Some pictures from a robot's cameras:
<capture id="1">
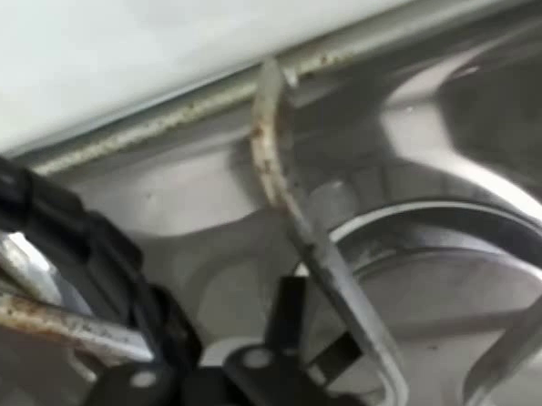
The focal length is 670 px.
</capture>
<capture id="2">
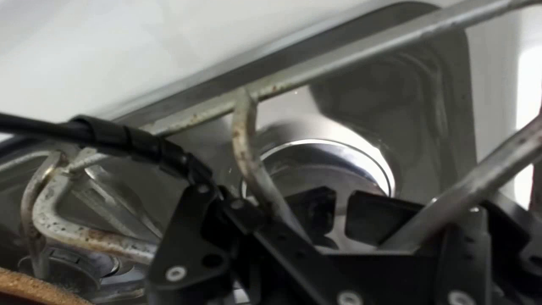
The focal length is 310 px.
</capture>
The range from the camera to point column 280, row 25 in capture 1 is 173 mm.
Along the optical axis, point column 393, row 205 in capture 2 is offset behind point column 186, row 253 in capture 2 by 27 mm.
